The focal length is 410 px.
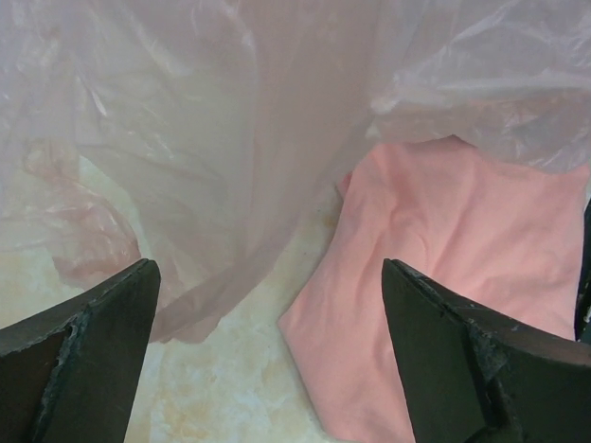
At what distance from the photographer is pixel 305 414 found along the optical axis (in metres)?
0.35

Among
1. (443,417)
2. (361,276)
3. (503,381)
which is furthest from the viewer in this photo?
(361,276)

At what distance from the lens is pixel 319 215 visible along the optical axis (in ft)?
1.37

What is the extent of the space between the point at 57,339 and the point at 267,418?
0.993ft

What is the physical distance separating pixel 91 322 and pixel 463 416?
3.34 inches

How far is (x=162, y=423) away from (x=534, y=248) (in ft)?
1.21

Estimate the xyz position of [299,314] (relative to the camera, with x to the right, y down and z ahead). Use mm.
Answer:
(3, 82, 363)

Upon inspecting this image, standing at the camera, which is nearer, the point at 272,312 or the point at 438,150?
the point at 272,312

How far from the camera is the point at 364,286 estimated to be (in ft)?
1.18

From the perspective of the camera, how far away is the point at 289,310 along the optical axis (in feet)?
1.22

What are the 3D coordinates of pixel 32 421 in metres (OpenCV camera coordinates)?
(-0.047, 0.036, 0.070)

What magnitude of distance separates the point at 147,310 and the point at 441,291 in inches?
3.64

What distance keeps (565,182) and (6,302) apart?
556 mm

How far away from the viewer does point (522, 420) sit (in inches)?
2.70

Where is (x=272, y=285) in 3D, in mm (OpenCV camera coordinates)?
(-23, 61, 389)

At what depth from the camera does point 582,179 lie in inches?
16.45

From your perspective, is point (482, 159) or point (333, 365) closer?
point (333, 365)

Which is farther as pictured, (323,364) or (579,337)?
(579,337)

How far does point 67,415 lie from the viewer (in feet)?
0.27

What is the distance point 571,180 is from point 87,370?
0.46m

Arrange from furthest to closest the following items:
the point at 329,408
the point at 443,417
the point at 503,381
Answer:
1. the point at 329,408
2. the point at 443,417
3. the point at 503,381

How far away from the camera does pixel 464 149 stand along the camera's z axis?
42.1cm

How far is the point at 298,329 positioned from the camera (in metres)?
0.36
